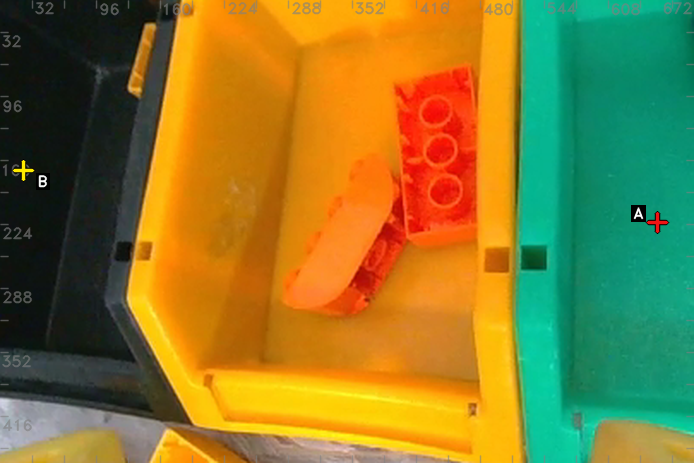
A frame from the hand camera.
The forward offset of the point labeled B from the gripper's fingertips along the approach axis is 0.220 meters.
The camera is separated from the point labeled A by 0.234 meters.
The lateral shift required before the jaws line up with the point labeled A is 0.107 meters right.
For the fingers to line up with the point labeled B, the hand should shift 0.153 meters left.
